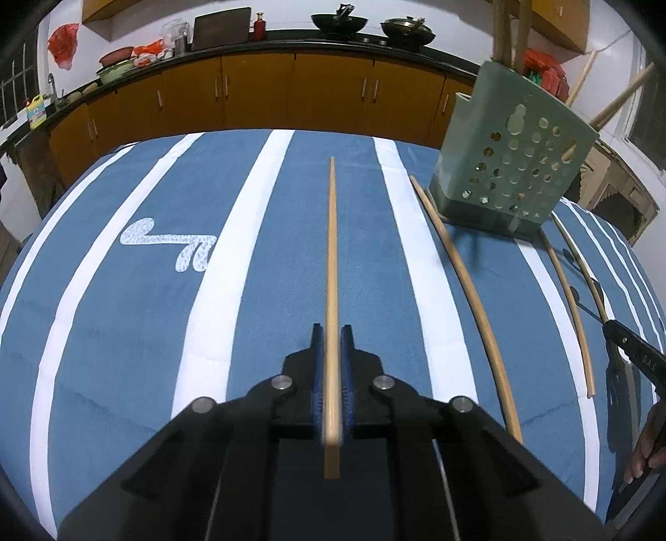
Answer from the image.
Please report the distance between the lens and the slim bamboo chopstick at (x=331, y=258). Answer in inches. 6.5 inches
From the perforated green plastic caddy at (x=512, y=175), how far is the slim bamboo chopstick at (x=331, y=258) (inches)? 6.5 inches
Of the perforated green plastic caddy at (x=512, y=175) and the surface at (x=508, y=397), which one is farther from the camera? the perforated green plastic caddy at (x=512, y=175)
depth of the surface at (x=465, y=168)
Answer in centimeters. 16.9 centimeters
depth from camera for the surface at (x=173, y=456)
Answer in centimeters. 4.2 centimeters
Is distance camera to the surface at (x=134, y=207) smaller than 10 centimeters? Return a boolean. false
